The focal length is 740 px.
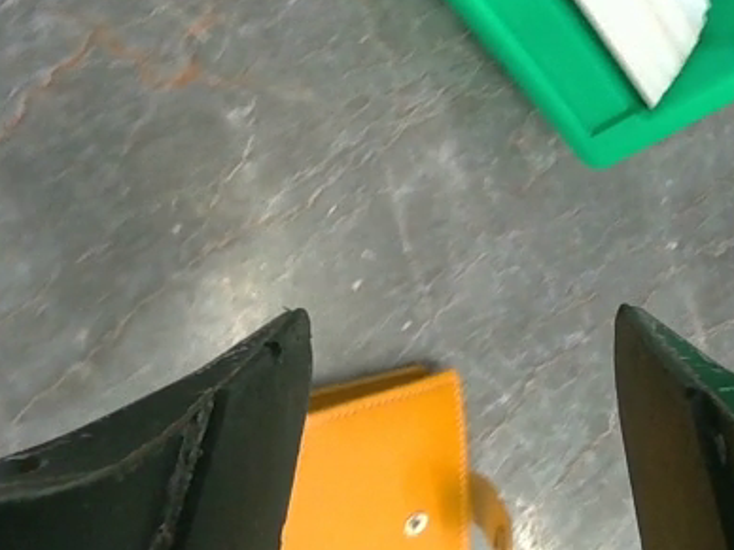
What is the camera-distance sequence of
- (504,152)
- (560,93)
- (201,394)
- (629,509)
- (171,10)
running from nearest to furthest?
(201,394) < (171,10) < (560,93) < (504,152) < (629,509)

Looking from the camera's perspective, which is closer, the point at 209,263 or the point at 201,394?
the point at 201,394

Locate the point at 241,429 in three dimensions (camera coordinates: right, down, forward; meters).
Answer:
(-0.017, 0.022, 0.108)

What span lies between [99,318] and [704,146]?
27.1 cm

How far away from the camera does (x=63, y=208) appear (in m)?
0.217

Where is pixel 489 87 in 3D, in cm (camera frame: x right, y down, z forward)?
(4.6, -7.1, 27.4)

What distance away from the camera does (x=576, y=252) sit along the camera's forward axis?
0.305m

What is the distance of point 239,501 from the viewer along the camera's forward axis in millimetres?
108

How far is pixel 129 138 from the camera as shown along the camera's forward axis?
222 mm

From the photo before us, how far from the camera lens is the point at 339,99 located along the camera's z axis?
0.814 ft

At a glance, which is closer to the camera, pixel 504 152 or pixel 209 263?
pixel 209 263

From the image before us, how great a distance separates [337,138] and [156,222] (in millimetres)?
64

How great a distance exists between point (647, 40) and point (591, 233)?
0.093 m

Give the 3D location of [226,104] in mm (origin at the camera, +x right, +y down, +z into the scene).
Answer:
(-43, -52, 232)

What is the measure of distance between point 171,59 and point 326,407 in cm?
11.7

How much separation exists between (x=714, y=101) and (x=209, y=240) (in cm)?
17.3

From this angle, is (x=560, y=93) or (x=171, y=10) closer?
(x=171, y=10)

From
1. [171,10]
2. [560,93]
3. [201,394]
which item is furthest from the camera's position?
[560,93]

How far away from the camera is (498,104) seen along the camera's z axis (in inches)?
10.91

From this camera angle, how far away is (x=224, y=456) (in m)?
0.101

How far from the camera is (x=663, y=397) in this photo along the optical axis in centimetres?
10.9

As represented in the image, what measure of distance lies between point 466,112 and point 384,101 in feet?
0.112

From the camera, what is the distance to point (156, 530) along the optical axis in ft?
0.267
